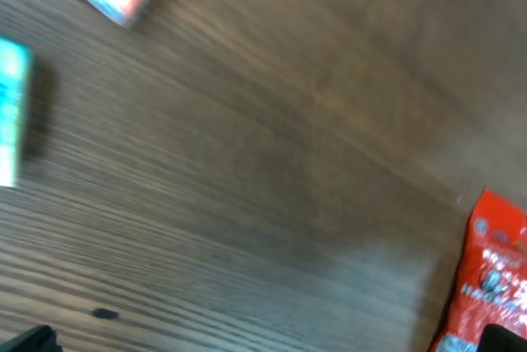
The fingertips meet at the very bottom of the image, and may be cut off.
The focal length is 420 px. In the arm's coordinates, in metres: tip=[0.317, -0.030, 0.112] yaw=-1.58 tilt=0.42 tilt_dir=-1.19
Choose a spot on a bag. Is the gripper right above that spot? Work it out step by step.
Bag: at (522, 270)
Going straight down, the gripper lands at: (171, 198)
Gap right in the picture ≈ 0.255 m
Gap up in the picture ≈ -0.082 m
Picture right, in the arm's axes = (cos(yaw), sin(yaw)) = (cos(-1.58), sin(-1.58)) = (-0.009, -1.000)
Picture up, in the arm's axes = (-sin(yaw), cos(yaw)) = (1.000, -0.009)
Move = gap right × picture right + gap up × picture up = 0.255 × (-0.009, -1.000) + (-0.082) × (1.000, -0.009) = (-0.084, -0.254) m
Target = tip + move = (0.317, -0.030) + (-0.084, -0.254) = (0.233, -0.284) m
Distance to move = √((-0.084)² + (-0.254)²) = 0.268 m
Lined up (within 0.02 m)? 0.268 ≥ 0.02, so no
